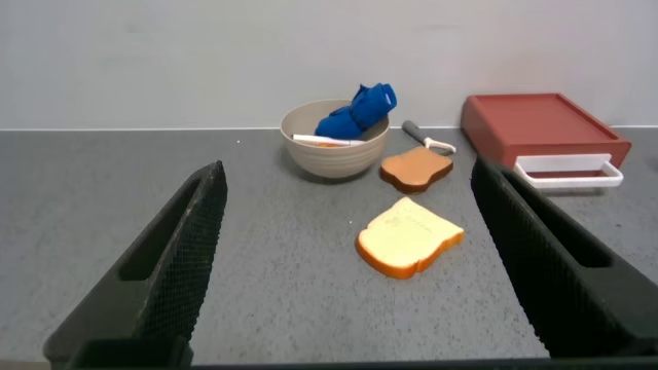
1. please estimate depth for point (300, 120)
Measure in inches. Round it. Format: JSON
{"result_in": 26}
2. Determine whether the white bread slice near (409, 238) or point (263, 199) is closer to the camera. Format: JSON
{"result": "white bread slice near (409, 238)"}
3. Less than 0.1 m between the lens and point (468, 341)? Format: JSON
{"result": false}
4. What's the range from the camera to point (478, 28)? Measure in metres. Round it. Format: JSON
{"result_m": 0.64}
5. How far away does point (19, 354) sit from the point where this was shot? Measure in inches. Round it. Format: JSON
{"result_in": 15}
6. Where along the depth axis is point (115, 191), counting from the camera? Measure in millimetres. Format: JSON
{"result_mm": 622}
